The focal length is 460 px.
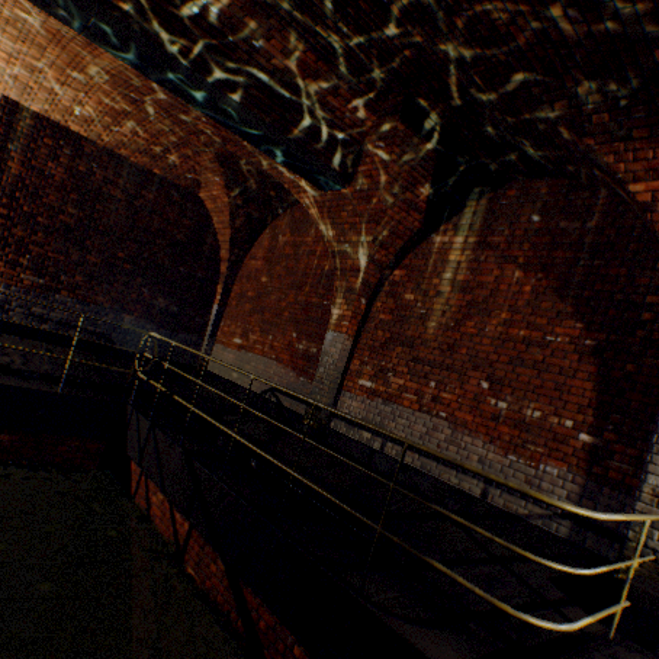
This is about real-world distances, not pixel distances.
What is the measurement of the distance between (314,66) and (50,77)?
513 centimetres

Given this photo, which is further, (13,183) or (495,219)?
(13,183)

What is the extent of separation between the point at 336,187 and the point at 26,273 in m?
6.11

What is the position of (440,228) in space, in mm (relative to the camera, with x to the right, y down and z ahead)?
(1681, -1470, 7086)

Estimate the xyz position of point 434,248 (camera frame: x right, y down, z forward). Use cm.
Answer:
(159, -117, 705)

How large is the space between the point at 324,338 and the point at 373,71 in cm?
436

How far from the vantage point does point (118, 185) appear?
388 inches

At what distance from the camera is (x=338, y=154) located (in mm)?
6680

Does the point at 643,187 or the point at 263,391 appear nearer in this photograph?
the point at 643,187

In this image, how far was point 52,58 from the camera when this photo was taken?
7.36 meters

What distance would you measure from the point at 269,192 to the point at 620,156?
6893mm

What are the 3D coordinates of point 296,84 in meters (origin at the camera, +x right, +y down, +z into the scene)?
(-0.35, -2.72, 5.58)

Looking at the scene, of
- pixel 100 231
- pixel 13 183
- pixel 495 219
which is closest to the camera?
pixel 495 219

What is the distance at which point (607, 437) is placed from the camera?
460cm

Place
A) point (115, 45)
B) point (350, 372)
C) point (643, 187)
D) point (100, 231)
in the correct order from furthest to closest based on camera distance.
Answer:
point (100, 231) → point (350, 372) → point (115, 45) → point (643, 187)

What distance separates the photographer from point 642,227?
499 cm

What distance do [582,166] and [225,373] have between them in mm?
7970

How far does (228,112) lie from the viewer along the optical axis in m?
6.04

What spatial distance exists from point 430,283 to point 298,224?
4.04m

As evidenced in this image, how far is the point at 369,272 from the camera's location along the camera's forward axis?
7606 millimetres

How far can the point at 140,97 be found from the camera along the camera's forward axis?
7.68 meters

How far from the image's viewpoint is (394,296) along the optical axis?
24.3 ft
